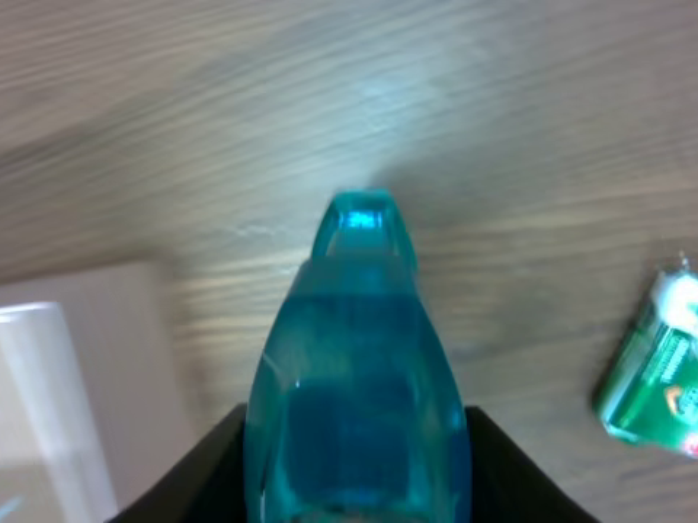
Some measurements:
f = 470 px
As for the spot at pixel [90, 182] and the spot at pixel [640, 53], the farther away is the spot at pixel [90, 182].
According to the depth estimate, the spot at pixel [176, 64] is twenty-six centimetres from the camera.
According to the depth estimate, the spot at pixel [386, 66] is twenty-five centimetres from the camera.
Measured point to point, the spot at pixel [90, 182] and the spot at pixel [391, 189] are eighteen centimetres apart.
